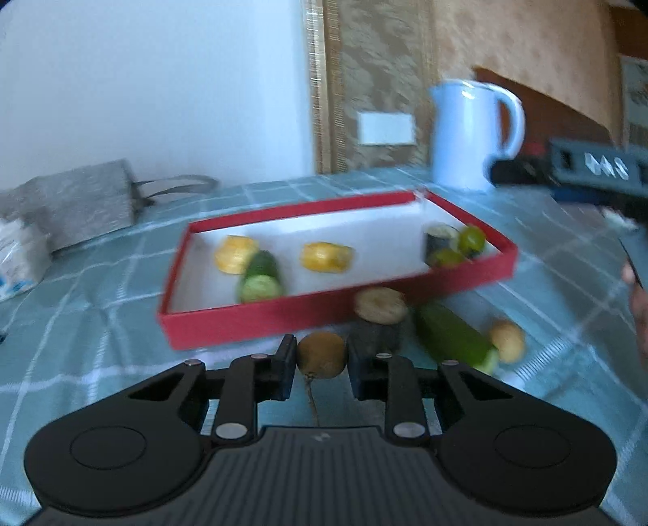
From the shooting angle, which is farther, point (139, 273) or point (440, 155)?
point (440, 155)

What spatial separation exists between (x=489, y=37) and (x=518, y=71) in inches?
8.84

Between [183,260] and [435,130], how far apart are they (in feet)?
1.82

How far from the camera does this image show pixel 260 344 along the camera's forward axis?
8.16 inches

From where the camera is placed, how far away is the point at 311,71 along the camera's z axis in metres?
0.61

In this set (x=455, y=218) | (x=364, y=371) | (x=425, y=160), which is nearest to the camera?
(x=364, y=371)

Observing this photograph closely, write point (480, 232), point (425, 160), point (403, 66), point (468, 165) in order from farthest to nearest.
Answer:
point (425, 160) > point (403, 66) > point (468, 165) > point (480, 232)

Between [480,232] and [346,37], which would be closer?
[480,232]

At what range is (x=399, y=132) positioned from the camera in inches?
30.37

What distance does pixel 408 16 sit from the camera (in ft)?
2.02

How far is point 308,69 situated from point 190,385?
0.75 m

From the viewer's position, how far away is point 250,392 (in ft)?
0.25

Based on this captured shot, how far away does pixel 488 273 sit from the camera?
243 millimetres

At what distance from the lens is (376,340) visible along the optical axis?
7.26 inches

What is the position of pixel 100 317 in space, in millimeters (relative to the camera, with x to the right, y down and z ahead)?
(-210, 45, 230)

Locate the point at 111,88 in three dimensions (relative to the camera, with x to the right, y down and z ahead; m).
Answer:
(-0.523, -0.452, 0.517)

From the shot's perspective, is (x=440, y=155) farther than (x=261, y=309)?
Yes

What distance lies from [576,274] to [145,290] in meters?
0.48

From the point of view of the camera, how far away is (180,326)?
18.8cm

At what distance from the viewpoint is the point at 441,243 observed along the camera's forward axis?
0.27 m

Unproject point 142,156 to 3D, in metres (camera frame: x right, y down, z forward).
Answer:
(-0.452, -0.285, 0.633)

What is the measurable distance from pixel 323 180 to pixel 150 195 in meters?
0.39

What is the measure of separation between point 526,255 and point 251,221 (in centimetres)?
33.9
